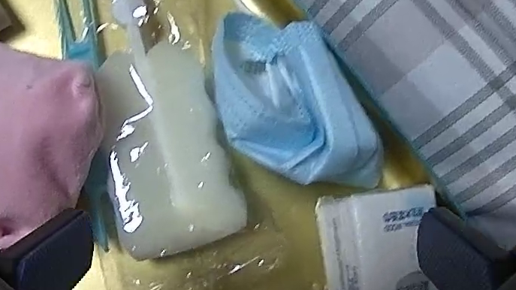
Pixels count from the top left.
The span of the light blue soft pouch seen at <289, 109> from edge to edge is 0.056 m.
From the viewpoint of this photo, the light blue soft pouch seen at <289, 109> is 0.213 m away.
